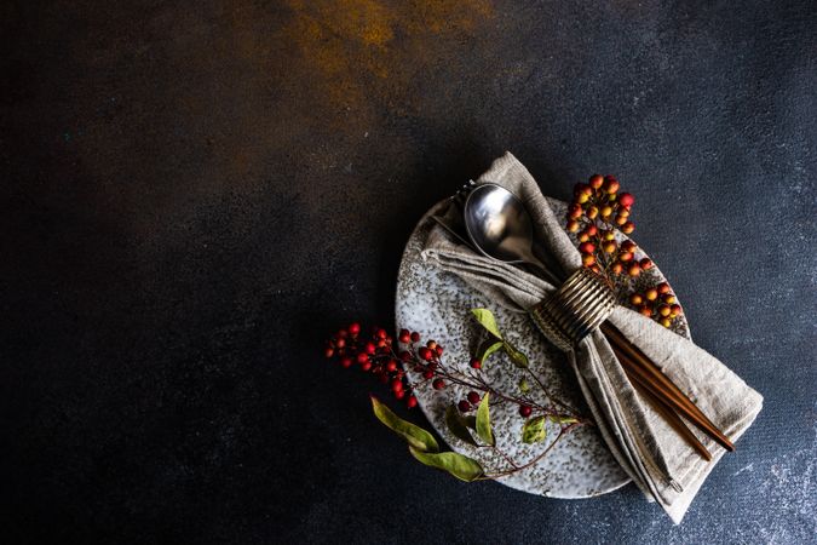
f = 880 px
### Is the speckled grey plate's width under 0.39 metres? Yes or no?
Yes.

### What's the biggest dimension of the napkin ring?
0.051 metres.

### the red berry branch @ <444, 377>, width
0.078 metres.

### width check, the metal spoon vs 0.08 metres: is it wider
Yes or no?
No.

